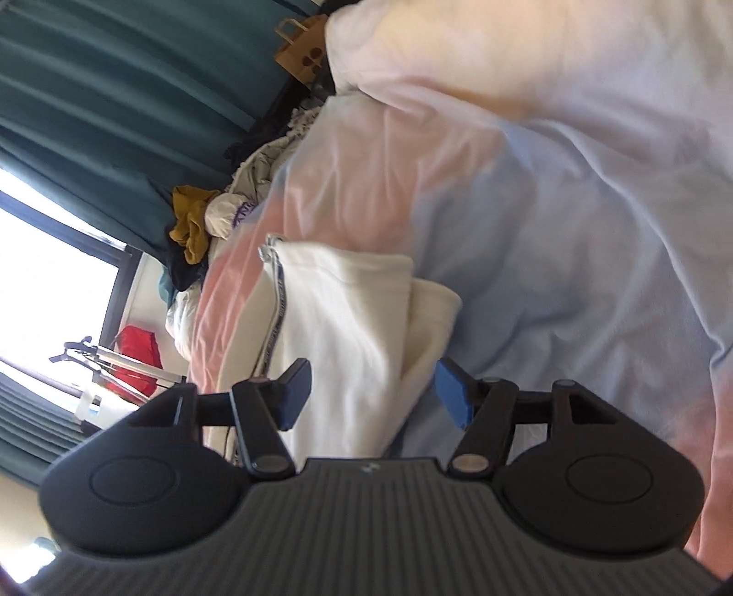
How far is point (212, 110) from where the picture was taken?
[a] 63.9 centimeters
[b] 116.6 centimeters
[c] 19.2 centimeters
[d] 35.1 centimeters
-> [b]
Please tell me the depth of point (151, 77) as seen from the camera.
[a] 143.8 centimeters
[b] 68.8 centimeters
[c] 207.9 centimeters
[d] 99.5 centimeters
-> [d]
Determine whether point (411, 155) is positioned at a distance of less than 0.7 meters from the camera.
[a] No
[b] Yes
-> [b]
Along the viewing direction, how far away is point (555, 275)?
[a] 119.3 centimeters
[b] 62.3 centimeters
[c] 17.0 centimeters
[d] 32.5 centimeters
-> [c]
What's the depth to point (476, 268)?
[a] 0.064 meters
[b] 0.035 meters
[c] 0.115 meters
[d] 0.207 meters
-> [d]
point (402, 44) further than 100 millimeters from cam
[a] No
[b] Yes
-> [b]
